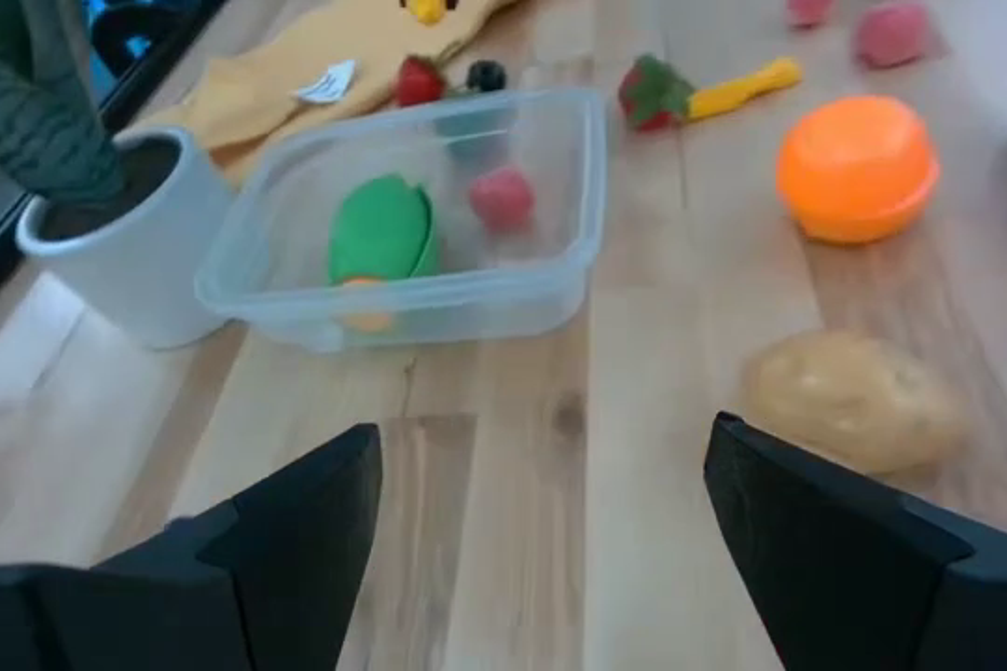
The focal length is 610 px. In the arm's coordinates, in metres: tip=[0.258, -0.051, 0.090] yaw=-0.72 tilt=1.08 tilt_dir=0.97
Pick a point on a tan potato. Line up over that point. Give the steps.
Tan potato: pixel (840, 394)
Spot straight below the gripper: (591, 621)
Error right in the image ≈ 0.081 m
Error up in the image ≈ 0.044 m
Image right, in the arm's axes = (cos(yaw), sin(yaw)) = (cos(-0.72), sin(-0.72)) = (0.752, -0.659)
Image up, in the arm's axes = (-sin(yaw), cos(yaw)) = (0.659, 0.752)
Move = error right * image right + error up * image up = 0.081 * (0.752, -0.659) + 0.044 * (0.659, 0.752) = (0.090, -0.020) m
Goal = tip + move = (0.258, -0.051) + (0.090, -0.020) = (0.348, -0.071) m
Distance to move = sqrt(0.090^2 + (-0.020)^2) = 0.092 m
Already lined up (within 0.02 m)? 0.092 >= 0.02, so no
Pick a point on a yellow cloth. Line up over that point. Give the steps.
Yellow cloth: pixel (239, 110)
Spot straight below the gripper: (591, 621)
Error right in the image ≈ -0.207 m
Error up in the image ≈ 0.354 m
Image right, in the arm's axes = (cos(yaw), sin(yaw)) = (cos(-0.72), sin(-0.72)) = (0.752, -0.659)
Image up, in the arm's axes = (-sin(yaw), cos(yaw)) = (0.659, 0.752)
Move = error right * image right + error up * image up = -0.207 * (0.752, -0.659) + 0.354 * (0.659, 0.752) = (0.078, 0.403) m
Goal = tip + move = (0.258, -0.051) + (0.078, 0.403) = (0.336, 0.352) m
Distance to move = sqrt(0.078^2 + 0.403^2) = 0.410 m
Already lined up (within 0.02 m)? 0.410 >= 0.02, so no
